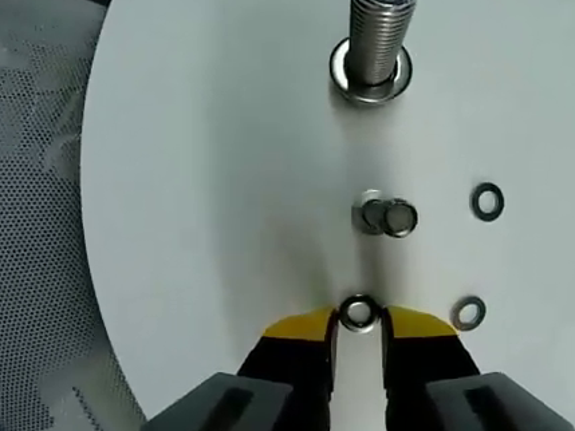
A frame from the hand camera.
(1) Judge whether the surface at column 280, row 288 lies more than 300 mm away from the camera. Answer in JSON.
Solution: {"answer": false}
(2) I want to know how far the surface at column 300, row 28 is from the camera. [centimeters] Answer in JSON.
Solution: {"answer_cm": 12.8}
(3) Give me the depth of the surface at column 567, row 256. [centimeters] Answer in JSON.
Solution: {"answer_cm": 10.2}
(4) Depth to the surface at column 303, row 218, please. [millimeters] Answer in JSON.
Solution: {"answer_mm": 130}
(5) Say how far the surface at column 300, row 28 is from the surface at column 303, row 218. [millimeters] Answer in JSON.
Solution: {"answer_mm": 101}
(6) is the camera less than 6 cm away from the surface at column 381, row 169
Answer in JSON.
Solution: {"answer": false}
